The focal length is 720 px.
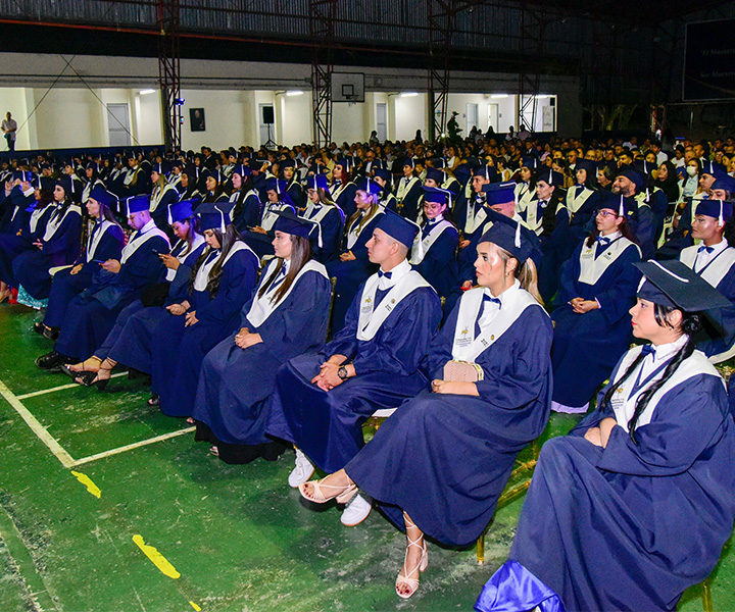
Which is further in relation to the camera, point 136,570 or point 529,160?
point 529,160

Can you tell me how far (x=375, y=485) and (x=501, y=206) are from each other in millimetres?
3431

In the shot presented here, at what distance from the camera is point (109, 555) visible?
143 inches

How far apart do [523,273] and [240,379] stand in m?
1.84

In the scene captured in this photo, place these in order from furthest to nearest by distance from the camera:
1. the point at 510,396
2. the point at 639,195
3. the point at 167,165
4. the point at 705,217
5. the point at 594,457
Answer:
the point at 167,165 → the point at 639,195 → the point at 705,217 → the point at 510,396 → the point at 594,457

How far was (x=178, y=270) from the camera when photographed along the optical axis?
5.83m

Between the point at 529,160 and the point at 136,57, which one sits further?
the point at 136,57

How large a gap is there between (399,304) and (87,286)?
13.5ft

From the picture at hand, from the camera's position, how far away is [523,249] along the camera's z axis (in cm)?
357

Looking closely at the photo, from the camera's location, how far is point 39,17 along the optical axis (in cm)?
1845

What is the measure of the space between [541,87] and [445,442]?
2990 centimetres

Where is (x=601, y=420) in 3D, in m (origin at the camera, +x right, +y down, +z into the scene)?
(0.97, 0.47, 2.98)

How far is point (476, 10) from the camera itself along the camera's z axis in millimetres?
28219

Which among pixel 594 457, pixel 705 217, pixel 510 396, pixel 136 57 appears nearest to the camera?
pixel 594 457

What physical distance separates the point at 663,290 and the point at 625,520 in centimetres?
85

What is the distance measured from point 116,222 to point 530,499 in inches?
215

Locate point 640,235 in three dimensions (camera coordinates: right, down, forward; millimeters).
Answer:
(2780, -722, 7348)

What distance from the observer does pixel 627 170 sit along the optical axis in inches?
328

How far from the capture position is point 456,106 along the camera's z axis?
31828 mm

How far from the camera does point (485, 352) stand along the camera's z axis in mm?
3512

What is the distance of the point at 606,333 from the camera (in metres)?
5.12

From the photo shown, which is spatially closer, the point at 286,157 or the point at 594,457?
the point at 594,457

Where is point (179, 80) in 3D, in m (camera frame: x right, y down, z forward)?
(-5.05, -6.07, 19.36)
